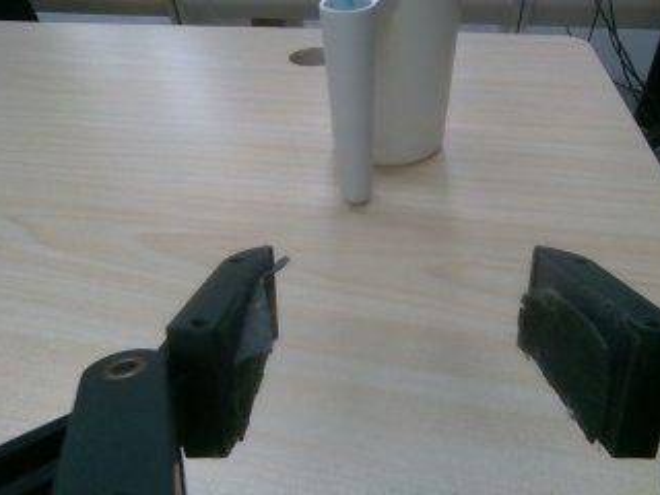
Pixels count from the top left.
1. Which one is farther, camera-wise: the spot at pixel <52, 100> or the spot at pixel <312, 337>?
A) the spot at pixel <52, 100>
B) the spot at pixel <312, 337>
A) the spot at pixel <52, 100>
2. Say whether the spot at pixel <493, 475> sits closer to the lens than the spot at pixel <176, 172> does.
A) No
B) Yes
B) Yes
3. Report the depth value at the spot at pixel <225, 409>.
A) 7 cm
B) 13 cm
A) 7 cm
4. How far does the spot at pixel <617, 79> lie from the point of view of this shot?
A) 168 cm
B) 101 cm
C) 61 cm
A) 168 cm
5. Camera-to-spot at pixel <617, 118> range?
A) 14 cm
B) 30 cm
B) 30 cm
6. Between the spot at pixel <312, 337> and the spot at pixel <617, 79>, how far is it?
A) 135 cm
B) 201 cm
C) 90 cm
B) 201 cm
